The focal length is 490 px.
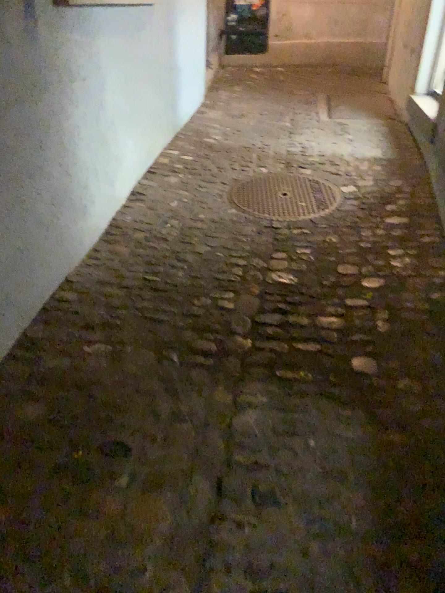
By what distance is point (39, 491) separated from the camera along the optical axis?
1.35 metres

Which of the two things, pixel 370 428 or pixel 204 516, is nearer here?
pixel 204 516

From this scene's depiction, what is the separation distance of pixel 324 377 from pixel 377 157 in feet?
7.95

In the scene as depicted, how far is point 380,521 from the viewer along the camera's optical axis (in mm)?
1279

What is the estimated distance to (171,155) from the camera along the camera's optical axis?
11.7ft

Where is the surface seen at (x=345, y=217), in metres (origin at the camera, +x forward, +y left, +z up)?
(2.81, -0.71, 0.42)

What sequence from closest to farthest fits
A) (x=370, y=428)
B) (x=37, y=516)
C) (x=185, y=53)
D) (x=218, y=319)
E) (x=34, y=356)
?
(x=37, y=516) < (x=370, y=428) < (x=34, y=356) < (x=218, y=319) < (x=185, y=53)

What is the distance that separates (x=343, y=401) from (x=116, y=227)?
1576mm

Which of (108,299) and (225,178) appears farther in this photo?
(225,178)

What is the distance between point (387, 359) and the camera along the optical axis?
179cm

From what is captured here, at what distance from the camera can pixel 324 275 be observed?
2.30 m

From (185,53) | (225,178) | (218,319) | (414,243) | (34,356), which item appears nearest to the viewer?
(34,356)

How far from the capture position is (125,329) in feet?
6.33

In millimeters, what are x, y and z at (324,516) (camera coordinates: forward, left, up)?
(1285, -270, -594)

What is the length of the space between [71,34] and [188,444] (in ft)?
5.91

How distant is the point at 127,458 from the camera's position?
1444 millimetres

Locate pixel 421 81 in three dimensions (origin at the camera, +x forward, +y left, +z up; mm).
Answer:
(3957, -1617, 1689)

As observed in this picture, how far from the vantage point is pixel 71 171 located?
2201mm

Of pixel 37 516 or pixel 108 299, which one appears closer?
pixel 37 516

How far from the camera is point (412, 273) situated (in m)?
2.27

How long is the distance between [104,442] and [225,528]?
17.8 inches

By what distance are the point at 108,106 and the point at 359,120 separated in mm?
2681

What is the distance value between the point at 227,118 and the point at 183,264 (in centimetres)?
254
